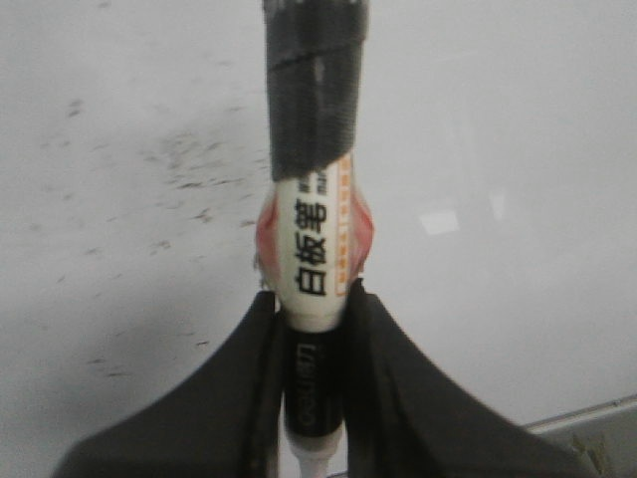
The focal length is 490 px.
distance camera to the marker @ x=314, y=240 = 97mm
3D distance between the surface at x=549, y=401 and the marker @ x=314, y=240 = 335mm
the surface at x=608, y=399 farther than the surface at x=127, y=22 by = 202mm
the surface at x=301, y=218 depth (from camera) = 95mm
